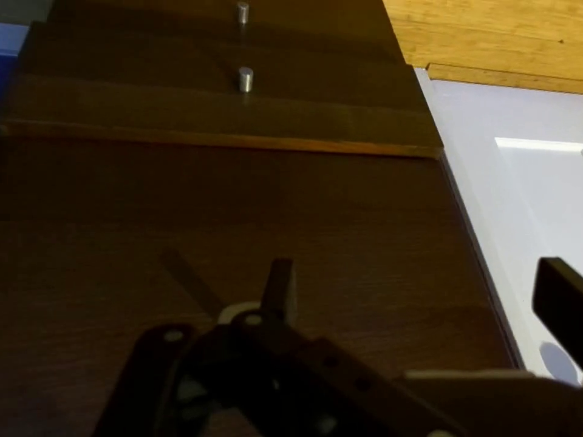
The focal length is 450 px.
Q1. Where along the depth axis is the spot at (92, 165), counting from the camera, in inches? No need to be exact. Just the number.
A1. 13

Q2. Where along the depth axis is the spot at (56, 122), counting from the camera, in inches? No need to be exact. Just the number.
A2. 13

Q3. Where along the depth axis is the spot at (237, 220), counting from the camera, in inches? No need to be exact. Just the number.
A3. 13

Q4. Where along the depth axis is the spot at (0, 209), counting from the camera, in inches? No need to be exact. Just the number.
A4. 12

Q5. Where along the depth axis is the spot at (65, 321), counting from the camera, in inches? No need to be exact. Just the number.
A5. 10

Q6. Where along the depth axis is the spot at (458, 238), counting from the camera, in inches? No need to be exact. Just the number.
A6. 13

